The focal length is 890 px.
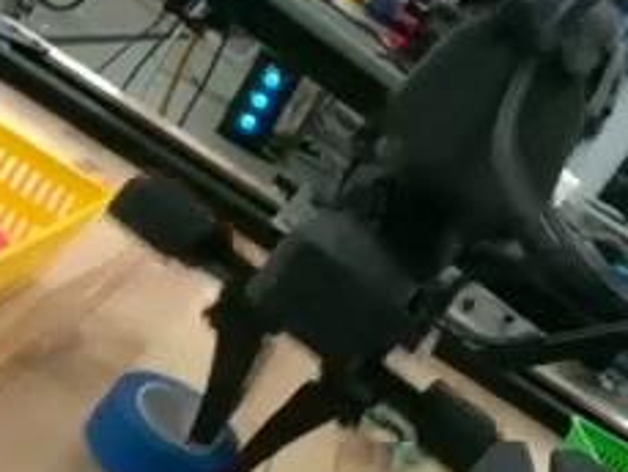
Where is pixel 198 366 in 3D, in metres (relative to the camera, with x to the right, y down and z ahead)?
(-0.072, 0.086, 0.593)

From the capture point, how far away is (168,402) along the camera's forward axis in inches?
17.28

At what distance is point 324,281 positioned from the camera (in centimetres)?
33.2

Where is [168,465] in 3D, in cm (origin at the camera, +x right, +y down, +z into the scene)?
(-6.4, 10.4, 40.9)

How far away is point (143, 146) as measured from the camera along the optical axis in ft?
2.796

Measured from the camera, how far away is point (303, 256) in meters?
0.332

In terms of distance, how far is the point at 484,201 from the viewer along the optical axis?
32.2 cm

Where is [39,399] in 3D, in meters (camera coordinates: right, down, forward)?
(-0.138, 0.085, 0.477)

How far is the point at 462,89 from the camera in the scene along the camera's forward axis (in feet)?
1.062

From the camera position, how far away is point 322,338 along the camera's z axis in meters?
0.336

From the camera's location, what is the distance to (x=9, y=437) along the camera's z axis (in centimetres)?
43.9

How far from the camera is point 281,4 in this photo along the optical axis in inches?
41.81
